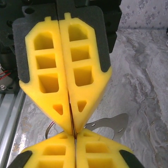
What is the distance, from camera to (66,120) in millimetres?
71

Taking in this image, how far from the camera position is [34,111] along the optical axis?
0.290 metres

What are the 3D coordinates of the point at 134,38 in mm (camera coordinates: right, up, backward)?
(200, 180, -559)

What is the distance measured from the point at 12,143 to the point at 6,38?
0.704 feet

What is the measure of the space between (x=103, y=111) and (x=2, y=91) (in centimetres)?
24.2

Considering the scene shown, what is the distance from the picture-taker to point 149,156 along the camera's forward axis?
249 millimetres

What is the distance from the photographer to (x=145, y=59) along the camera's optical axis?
0.462 metres

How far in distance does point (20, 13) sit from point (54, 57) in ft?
0.136

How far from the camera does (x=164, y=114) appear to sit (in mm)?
315

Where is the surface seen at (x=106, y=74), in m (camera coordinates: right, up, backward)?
(0.012, 0.005, -0.074)

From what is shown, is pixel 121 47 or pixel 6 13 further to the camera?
pixel 121 47

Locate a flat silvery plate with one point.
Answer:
[112, 123]

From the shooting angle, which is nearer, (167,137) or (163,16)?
(167,137)

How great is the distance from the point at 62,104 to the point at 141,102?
304mm

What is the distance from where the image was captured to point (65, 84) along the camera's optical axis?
72 mm

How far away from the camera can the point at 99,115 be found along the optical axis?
29.8cm

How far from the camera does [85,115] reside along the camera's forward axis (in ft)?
0.235

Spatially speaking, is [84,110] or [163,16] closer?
[84,110]

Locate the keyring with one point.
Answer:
[48, 130]
